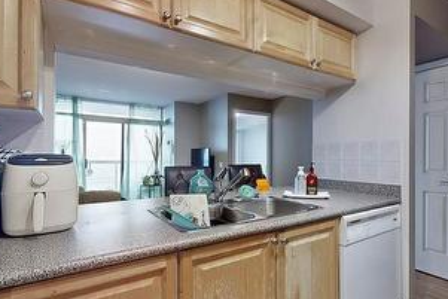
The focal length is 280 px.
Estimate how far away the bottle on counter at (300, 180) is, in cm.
197.3
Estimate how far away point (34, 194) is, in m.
0.894
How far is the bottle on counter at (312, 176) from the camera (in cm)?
188.6
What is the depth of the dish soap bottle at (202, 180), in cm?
169.2
